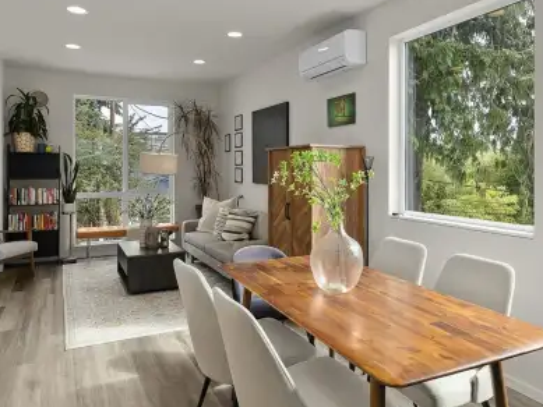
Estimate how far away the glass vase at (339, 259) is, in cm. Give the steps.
Edges: (339, 226), (339, 293)
Real size ≈ 31.3 cm
Apparent size = 293 - 226 = 67 px
Focal length ≈ 450 px
Distance from the camera = focal length * real size / apparent size = 450 * 31.3 / 67 = 210.2 cm
